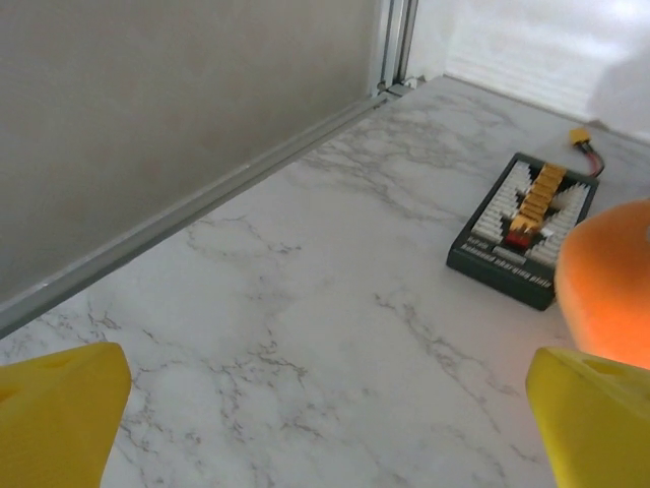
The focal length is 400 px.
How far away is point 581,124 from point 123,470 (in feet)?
1.591

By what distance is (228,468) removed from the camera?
0.599 feet

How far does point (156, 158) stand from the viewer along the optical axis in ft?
1.100

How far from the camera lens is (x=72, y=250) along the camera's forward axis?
312 millimetres

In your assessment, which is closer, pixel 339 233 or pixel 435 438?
pixel 435 438

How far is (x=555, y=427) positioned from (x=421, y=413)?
126mm

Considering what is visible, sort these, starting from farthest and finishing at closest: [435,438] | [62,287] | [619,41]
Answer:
[619,41] → [62,287] → [435,438]

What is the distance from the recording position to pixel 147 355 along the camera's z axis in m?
0.221

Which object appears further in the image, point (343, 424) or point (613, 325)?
point (343, 424)

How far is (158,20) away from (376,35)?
0.295 m

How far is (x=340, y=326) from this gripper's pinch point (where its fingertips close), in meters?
0.144

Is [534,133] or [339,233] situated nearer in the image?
[339,233]

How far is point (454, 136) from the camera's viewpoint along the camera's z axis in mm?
388

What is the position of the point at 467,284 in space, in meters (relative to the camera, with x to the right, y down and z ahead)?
(0.095, 0.028, 0.261)

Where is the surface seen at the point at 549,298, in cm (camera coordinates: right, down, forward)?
(13.7, 3.4, 23.9)

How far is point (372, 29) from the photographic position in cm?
48.6

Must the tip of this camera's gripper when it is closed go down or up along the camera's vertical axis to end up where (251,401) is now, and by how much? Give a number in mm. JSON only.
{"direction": "down", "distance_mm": 52}

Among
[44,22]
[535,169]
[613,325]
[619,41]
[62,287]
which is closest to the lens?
[613,325]

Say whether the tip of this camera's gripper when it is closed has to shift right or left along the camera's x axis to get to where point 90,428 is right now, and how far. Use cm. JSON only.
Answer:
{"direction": "left", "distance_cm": 5.0}

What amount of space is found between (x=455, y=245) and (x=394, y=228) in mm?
51

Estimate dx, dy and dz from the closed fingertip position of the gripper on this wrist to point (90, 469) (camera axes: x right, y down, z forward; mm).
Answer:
(-50, 18, -12)

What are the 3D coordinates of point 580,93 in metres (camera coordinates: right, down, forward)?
(0.266, -0.155, 0.408)

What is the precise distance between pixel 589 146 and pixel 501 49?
150 mm

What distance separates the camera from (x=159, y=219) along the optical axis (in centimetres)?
35.4

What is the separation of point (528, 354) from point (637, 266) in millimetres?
79

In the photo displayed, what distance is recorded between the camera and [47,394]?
0.232 feet

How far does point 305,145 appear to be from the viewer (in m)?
0.399
